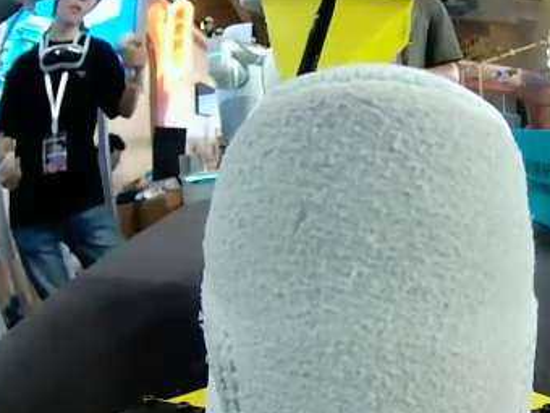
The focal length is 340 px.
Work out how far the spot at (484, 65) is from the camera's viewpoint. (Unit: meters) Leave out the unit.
5.04

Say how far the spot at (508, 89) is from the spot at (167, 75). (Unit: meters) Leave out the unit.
5.61

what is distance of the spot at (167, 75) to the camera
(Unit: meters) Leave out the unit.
4.51

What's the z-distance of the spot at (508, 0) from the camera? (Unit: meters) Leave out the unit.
4.20

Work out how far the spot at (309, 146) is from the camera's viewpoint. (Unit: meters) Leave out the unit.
0.05

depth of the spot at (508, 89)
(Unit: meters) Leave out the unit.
4.81

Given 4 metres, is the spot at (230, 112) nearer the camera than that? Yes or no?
yes

